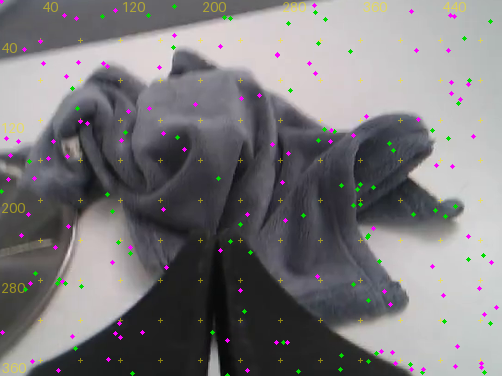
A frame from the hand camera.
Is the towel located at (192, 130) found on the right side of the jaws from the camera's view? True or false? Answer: False.
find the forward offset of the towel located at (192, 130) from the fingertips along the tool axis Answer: 0.254 meters.
